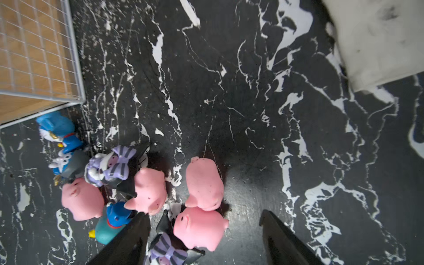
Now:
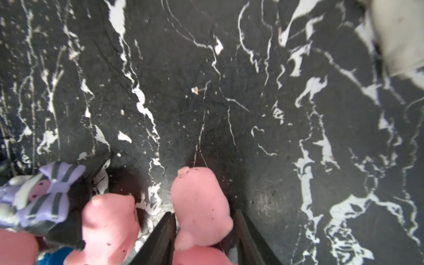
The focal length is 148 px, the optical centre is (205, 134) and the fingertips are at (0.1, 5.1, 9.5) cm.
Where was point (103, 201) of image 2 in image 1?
[146, 171]
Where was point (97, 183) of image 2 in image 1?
[141, 162]
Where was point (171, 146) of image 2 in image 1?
[189, 139]
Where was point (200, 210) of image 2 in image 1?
[202, 185]
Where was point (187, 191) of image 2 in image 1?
[195, 172]
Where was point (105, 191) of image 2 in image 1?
[146, 167]
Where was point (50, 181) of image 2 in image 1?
[118, 156]
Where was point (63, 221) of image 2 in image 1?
[126, 179]
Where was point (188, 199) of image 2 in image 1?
[195, 177]
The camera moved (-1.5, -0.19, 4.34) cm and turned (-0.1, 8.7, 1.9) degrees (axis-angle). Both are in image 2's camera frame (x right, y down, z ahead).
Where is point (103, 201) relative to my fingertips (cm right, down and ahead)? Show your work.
Same point in image 1: (146, 171)
Lens distortion: small
Corrected for the turn = (146, 171) rotated by (0.1, -8.7, -1.9) degrees = (119, 176)
Parallax in y = 176 - 201 = -25 px
Pixels from centre = 176 - 134 = 42 px
Depth = (focal length × move down - pixels from centre × move ahead) / parallax = (148 × (-0.19) - 42 × 4.34) / (-25) = (-28.12 - 182.28) / (-25) = -210.4 / (-25) = 8.4 cm
Right of the camera ≈ -5.8 cm
Down from the camera ≈ 3.6 cm
From the fingertips = (right, down, depth) - fingertips = (-5.8, 3.6, 8.4) - (0.1, 5.1, 9.5) = (-5.9, -1.5, -1.1) cm
If I closed now, would that point be between the fingertips? no
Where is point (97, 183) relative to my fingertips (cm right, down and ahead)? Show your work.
Same point in image 1: (141, 162)
Lens distortion: small
Corrected for the turn = (141, 162) rotated by (0.1, -8.7, -1.9) degrees = (113, 167)
Parallax in x = 113 - 97 = 16 px
Pixels from centre = 113 - 205 = -92 px
Depth = (focal length × move right - pixels from centre × move ahead) / parallax = (148 × (-1.5) - (-92) × 4.34) / 16 = (-222 - (-399.28)) / 16 = 177.28 / 16 = 11.1 cm
Right of the camera ≈ -8.1 cm
Down from the camera ≈ 3.5 cm
From the fingertips = (right, down, depth) - fingertips = (-8.1, 3.5, 11.1) - (0.1, 5.1, 9.5) = (-8.2, -1.6, 1.6) cm
If I closed now, would that point be between the fingertips? no
